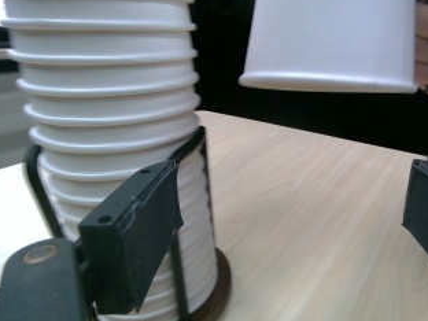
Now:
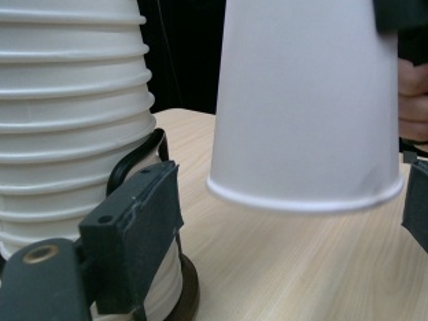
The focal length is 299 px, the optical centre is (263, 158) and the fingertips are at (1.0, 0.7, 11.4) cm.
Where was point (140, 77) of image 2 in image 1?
[190, 78]
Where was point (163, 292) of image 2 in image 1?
[199, 281]
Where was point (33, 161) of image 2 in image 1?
[102, 151]
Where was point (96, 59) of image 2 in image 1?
[156, 62]
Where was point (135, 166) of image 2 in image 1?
[184, 159]
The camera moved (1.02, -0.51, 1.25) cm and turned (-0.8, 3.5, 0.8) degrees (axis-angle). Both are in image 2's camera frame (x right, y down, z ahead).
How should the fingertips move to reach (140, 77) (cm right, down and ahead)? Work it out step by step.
Match in image 1: (190, 78)
Lens distortion: small
With the camera's turn undone = (190, 78) rotated by (0.8, -3.5, -0.8) degrees = (169, 73)
Parallax in x = 169 - 140 = 29 px
Pixels from centre = 169 - 263 = -94 px
Depth = (focal length * move right - pixels from centre * move ahead) / parallax = (299 * 1.02 - (-94) * 1.25) / 29 = (304.98 - (-117.5)) / 29 = 422.48 / 29 = 14.6 cm
Right of the camera = (x - centre x) * depth / focal length = (140 - 263) * 14.6 / 299 = -6.0 cm
Down from the camera = (y - centre y) * depth / focal length = (77 - 158) * 14.6 / 299 = -4.0 cm
From the fingertips = (right, down, depth) - fingertips = (-6.0, -4.0, 14.6) - (1.0, 0.7, 11.4) = (-7.0, -4.7, 3.2) cm
Between the fingers? no
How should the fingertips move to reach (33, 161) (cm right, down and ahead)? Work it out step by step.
Match in image 1: (102, 151)
Lens distortion: small
With the camera's turn undone = (102, 151) rotated by (0.8, -3.5, -0.8) degrees = (77, 149)
Parallax in x = 77 - 33 = 44 px
Pixels from centre = 77 - 263 = -186 px
Depth = (focal length * move right - pixels from centre * move ahead) / parallax = (299 * 1.02 - (-186) * 1.25) / 44 = (304.98 - (-232.5)) / 44 = 537.48 / 44 = 12.2 cm
Right of the camera = (x - centre x) * depth / focal length = (33 - 263) * 12.2 / 299 = -9.4 cm
Down from the camera = (y - centre y) * depth / focal length = (161 - 158) * 12.2 / 299 = 0.1 cm
From the fingertips = (right, down, depth) - fingertips = (-9.4, 0.1, 12.2) - (1.0, 0.7, 11.4) = (-10.4, -0.6, 0.8) cm
Between the fingers? no
